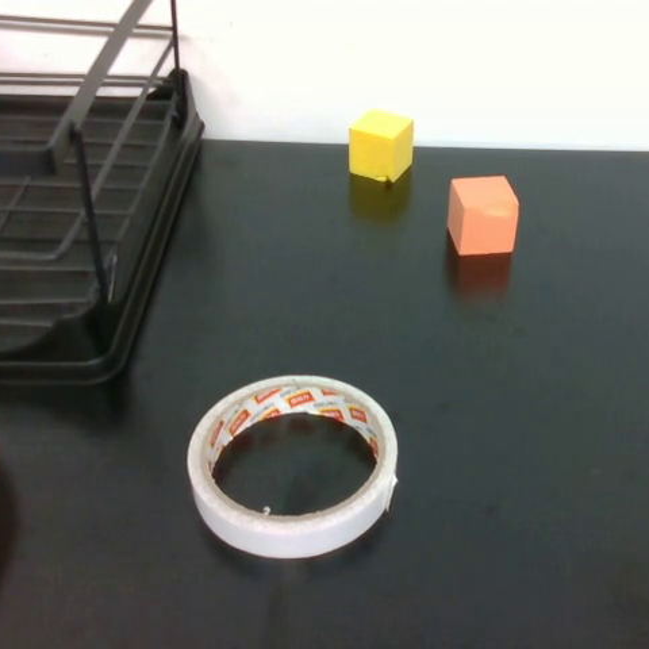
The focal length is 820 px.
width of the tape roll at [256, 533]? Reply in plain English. The physical width of the tape roll at [256, 533] comes out to 0.091 metres.
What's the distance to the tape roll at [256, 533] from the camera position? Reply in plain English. The camera is separated from the tape roll at [256, 533] by 0.348 metres.
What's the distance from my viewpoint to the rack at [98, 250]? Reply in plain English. In this image, the depth of the rack at [98, 250] is roughly 0.423 metres.
